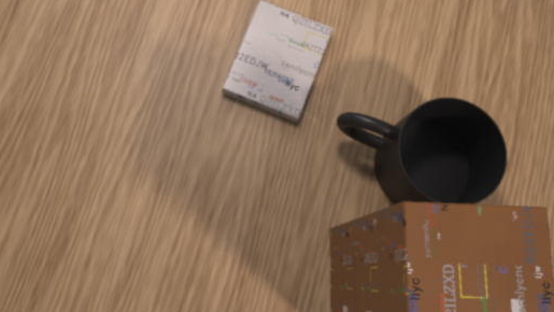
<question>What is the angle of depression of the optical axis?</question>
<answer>78°.</answer>
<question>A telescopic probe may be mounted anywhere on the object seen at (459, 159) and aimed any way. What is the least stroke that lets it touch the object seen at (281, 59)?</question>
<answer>30 millimetres.</answer>
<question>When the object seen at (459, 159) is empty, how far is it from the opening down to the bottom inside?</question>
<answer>61 millimetres.</answer>
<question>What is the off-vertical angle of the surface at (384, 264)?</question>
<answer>0°.</answer>
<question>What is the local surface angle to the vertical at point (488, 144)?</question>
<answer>0°.</answer>
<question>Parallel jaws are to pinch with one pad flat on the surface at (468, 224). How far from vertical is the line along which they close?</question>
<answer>0°.</answer>
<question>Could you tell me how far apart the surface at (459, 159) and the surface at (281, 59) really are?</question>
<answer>153 millimetres.</answer>
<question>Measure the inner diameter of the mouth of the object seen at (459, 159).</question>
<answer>71 millimetres.</answer>
